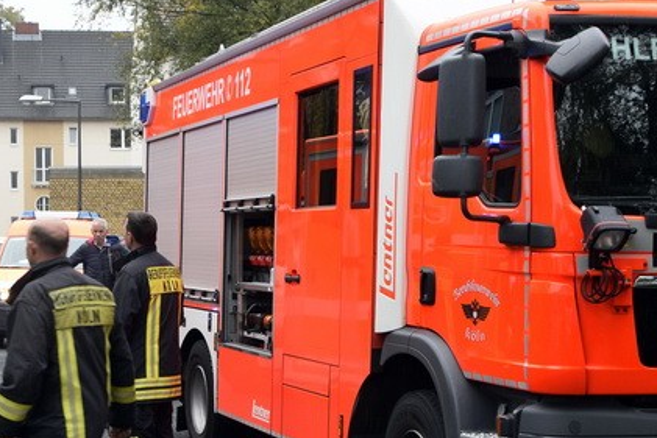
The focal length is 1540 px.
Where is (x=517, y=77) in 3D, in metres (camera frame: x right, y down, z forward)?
(0.81, -0.61, 6.79)

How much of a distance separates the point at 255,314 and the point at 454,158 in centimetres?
358

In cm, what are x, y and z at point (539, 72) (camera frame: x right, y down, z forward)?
(89, -62, 668)

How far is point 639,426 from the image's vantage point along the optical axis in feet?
21.4

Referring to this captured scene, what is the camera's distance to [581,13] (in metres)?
6.79

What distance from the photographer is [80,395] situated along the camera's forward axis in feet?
19.7

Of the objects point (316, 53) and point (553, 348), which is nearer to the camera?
point (553, 348)

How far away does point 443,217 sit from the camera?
7.22 meters

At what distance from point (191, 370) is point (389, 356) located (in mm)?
4104

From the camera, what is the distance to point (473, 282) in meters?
6.96

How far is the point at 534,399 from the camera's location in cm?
660

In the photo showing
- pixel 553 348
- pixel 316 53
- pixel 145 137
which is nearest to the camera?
pixel 553 348

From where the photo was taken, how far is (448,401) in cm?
696

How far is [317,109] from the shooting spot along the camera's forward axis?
29.0 ft

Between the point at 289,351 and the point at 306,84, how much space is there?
1580mm

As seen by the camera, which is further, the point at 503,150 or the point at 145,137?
the point at 145,137

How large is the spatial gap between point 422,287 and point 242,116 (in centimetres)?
312

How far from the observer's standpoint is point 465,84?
6572 millimetres

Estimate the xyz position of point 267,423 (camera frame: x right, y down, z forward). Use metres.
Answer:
(-0.38, 1.27, 9.55)

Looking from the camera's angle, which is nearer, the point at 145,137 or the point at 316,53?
the point at 316,53

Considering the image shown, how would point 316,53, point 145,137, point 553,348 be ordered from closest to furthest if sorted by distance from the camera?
1. point 553,348
2. point 316,53
3. point 145,137

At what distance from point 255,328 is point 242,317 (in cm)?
27

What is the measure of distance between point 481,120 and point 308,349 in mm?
2662
